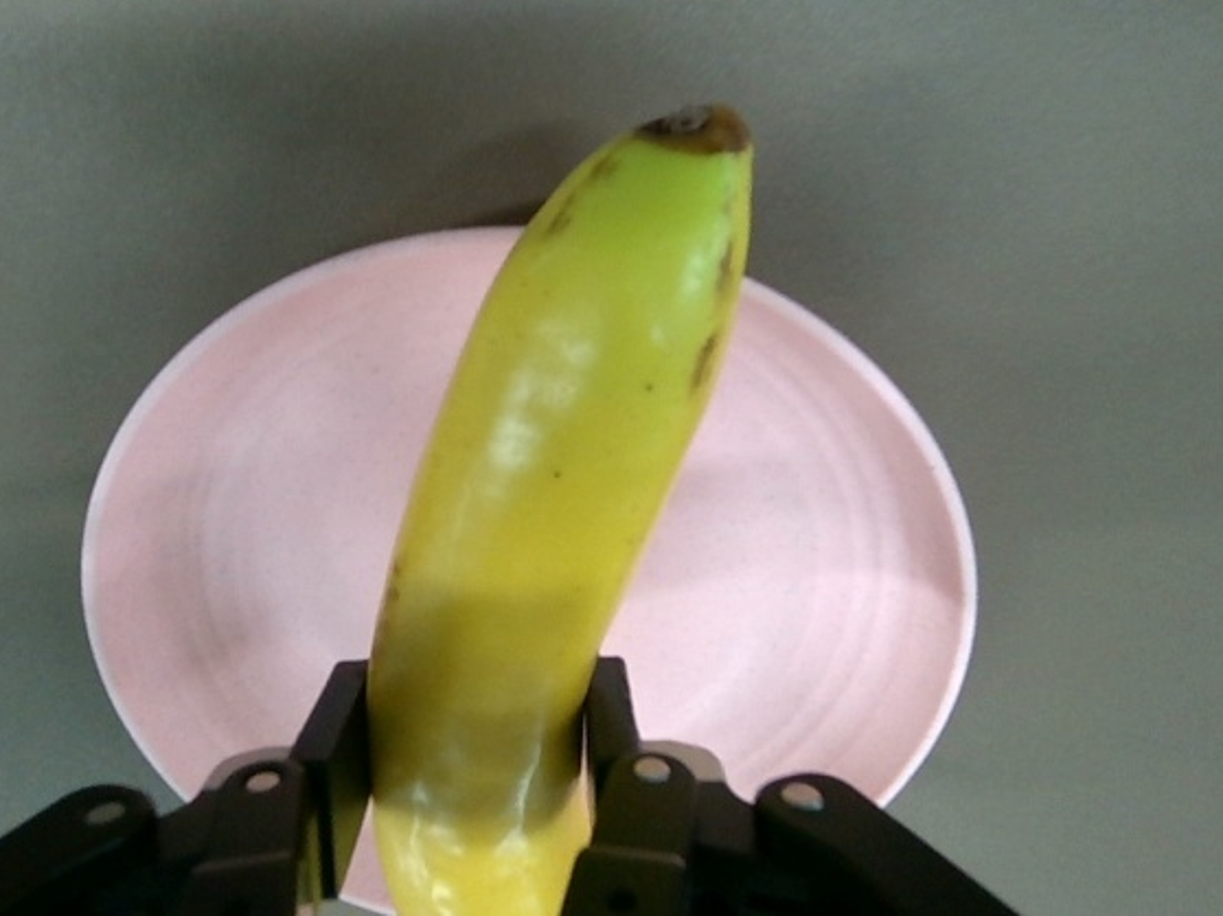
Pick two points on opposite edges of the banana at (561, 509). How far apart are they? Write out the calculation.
Real span ≈ 3.6 cm
Opposite edges: (420, 471), (648, 534)
Span in pixels = √((648 - 420)² + (534 - 471)²) = 237 px
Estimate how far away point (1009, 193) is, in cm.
16.9
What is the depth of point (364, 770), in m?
0.15
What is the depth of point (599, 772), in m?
0.12
